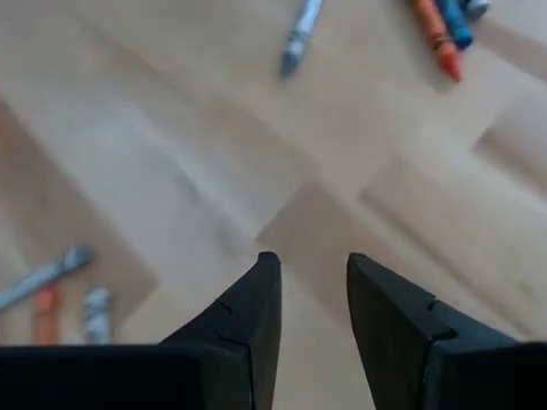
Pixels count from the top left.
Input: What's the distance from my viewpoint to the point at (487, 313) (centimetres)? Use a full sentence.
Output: In camera coordinates, the point at (487, 313) has a depth of 13.7cm.
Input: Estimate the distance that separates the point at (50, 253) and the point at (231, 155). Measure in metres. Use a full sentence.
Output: distance from the point at (50, 253) to the point at (231, 155) is roughly 0.106m
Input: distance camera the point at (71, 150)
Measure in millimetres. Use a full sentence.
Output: The point at (71, 150) is at a depth of 204mm.
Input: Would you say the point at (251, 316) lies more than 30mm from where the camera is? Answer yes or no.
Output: yes
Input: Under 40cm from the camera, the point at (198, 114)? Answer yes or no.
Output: yes
